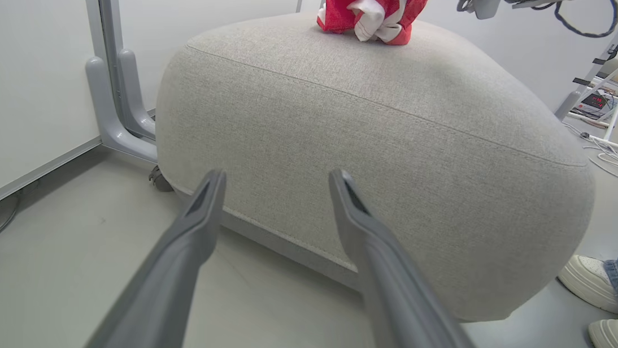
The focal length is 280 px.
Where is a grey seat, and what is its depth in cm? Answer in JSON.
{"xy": [377, 150], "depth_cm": 29.0}
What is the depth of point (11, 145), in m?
0.423
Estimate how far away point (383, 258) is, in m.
0.067
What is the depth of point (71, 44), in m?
0.461
